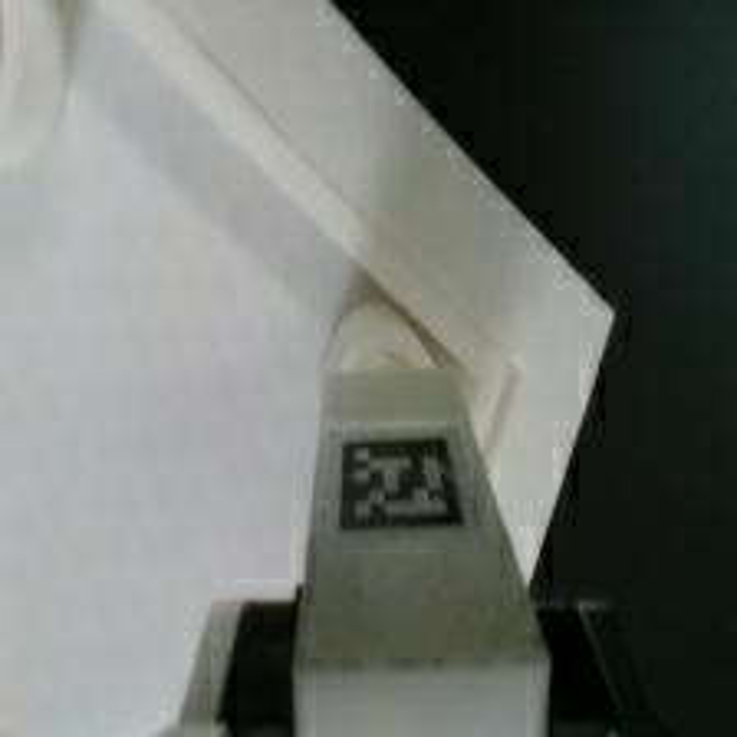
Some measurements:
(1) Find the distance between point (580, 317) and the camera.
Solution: 14.3 centimetres
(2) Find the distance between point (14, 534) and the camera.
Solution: 15.4 centimetres
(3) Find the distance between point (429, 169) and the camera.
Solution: 13.3 centimetres
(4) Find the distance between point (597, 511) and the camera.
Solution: 18.1 centimetres
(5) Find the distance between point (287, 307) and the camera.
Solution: 15.8 centimetres
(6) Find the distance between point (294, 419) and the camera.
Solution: 16.2 centimetres
